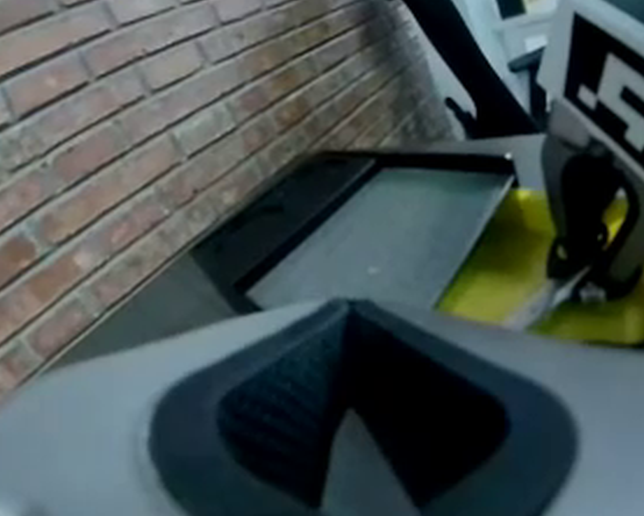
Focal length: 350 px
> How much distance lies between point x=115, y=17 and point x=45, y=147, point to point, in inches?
8.8 in
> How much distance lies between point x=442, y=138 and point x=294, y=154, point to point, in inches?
25.2 in
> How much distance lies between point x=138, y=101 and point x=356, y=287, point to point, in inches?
17.6 in
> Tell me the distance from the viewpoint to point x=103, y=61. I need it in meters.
0.410 m
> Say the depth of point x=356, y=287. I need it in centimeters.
25.0 cm
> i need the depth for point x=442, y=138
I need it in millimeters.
1084 mm
